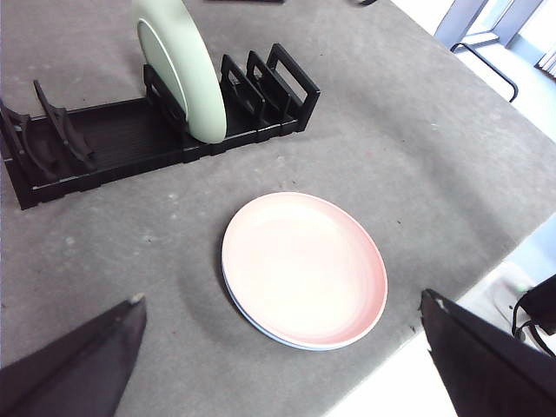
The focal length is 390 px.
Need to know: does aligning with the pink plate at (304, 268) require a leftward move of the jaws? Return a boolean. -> False
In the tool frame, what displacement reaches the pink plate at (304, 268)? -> Right 0.023m, then down 0.168m, then forward 0.324m
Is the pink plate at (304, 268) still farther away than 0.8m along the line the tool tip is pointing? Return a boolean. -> False
